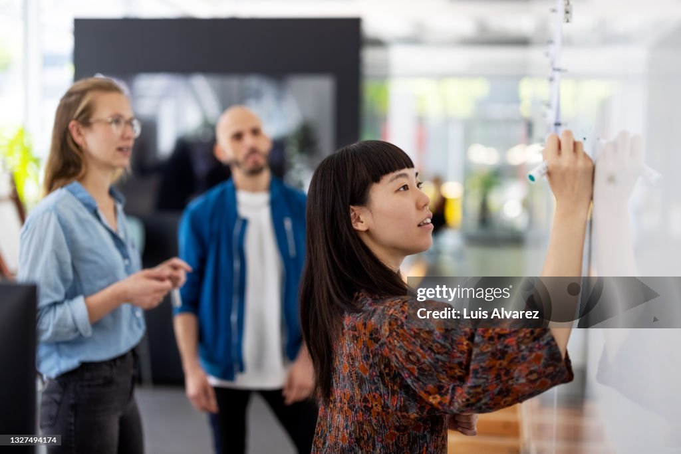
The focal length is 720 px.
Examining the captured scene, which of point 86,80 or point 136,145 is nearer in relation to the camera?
point 86,80

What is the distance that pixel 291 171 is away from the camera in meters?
5.18

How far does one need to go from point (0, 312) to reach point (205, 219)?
4.73ft

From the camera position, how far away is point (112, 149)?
211 centimetres

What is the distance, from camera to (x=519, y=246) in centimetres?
1427

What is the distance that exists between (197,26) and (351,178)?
4167 millimetres

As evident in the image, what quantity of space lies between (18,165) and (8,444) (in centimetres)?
370

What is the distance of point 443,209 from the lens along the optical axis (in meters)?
10.9

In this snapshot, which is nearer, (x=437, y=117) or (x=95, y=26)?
(x=95, y=26)

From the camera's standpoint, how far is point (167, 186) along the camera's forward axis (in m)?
5.32

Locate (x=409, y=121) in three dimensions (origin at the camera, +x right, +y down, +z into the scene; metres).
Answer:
(1.39, -2.12, 14.33)

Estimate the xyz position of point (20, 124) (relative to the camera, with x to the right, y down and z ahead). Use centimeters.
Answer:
(-213, -68, 477)

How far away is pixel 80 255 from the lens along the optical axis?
2002mm

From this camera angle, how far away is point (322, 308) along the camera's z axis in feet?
4.59

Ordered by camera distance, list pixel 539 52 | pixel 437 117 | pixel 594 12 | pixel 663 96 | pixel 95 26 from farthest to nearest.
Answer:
pixel 437 117, pixel 95 26, pixel 539 52, pixel 594 12, pixel 663 96

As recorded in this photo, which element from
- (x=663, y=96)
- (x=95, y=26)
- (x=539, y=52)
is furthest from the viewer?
(x=95, y=26)

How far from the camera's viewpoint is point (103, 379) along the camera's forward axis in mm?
1990

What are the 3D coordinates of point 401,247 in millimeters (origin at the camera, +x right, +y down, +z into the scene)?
(115, 39, 1356)

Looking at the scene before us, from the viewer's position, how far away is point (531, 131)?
4.47 metres

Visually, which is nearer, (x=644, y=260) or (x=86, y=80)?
(x=644, y=260)

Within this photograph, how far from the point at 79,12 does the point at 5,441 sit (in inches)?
236

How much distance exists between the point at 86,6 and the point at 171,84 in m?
2.03

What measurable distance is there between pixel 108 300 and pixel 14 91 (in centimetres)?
413
